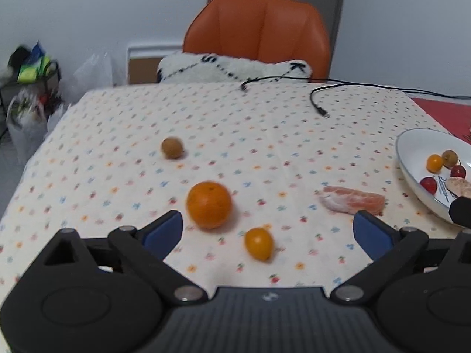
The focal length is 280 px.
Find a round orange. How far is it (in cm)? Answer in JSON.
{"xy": [209, 198], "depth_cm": 22.2}
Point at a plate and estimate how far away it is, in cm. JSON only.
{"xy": [415, 145], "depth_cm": 36.0}
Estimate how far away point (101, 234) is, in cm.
20.6
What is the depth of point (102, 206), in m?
0.233
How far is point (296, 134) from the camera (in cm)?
39.4
